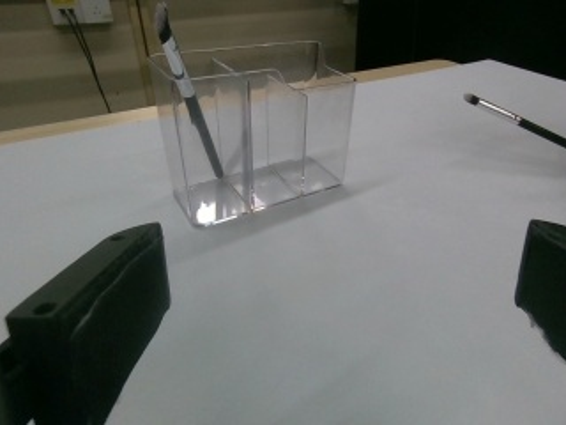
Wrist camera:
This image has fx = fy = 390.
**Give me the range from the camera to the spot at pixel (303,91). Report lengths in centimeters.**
Around 24.6 cm.

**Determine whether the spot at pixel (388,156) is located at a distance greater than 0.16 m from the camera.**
Yes.

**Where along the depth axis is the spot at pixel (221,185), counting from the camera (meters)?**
Around 0.255 m.

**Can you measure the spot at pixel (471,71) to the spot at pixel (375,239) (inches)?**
Around 18.8 in.

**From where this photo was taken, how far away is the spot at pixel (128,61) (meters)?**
Around 1.366 m.

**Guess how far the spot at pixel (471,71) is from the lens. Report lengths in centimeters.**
Around 59.3 cm.

